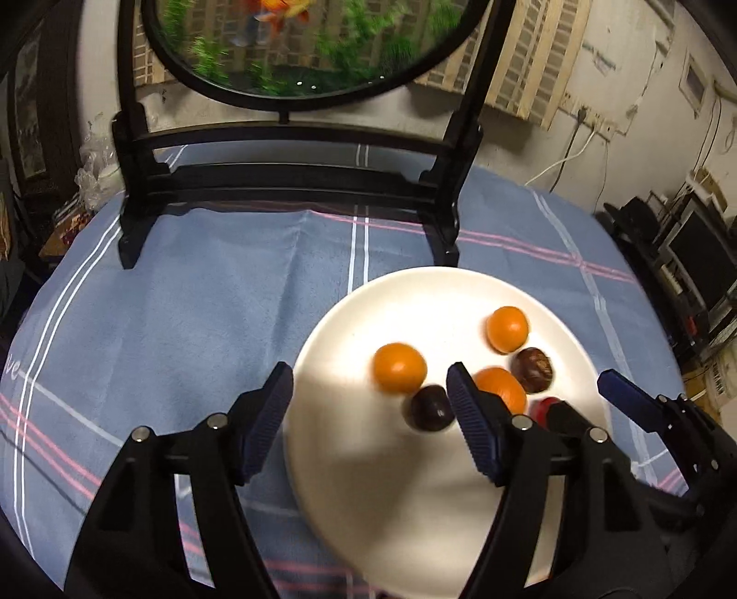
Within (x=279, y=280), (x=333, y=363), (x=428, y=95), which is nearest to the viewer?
(x=333, y=363)

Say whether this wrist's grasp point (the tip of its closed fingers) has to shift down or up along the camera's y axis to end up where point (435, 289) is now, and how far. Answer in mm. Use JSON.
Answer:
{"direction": "up", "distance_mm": 37}

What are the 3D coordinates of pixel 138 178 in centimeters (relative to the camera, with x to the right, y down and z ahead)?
(-24.6, -12.2, 21.0)

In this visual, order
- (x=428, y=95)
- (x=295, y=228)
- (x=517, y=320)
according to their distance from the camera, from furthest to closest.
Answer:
(x=428, y=95), (x=295, y=228), (x=517, y=320)

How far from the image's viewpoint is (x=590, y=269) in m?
0.315

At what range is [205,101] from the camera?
2.223 ft

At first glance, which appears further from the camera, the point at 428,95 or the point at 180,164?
the point at 428,95

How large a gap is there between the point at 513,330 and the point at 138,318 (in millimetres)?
311

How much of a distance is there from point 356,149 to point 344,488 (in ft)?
1.435

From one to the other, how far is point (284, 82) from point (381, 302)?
205mm

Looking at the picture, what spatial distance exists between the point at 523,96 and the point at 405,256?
2.426ft

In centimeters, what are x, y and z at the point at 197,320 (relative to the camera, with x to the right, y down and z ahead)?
(-13.3, 2.2, 19.1)

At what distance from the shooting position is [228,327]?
19.3cm

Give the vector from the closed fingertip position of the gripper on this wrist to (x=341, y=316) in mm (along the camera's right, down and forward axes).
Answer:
(-18, -18, 60)

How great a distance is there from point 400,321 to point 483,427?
14.0 cm

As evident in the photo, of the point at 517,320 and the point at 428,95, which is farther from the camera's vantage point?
the point at 428,95

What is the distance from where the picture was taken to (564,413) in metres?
0.099

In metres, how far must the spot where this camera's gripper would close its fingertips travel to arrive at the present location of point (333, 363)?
0.055

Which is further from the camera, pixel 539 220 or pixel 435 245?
pixel 539 220

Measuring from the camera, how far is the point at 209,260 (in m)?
0.229

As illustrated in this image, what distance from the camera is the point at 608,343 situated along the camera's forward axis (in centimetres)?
24.2

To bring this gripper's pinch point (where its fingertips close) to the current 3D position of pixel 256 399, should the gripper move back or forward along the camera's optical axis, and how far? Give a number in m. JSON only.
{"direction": "back", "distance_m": 0.042}

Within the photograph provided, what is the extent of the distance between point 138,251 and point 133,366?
138mm

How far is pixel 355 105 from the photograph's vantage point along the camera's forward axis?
74.7cm

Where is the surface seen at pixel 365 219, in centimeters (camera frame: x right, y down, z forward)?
(-0.4, -8.3, 31.4)

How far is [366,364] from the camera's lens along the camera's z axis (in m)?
0.192

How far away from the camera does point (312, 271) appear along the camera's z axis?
247mm
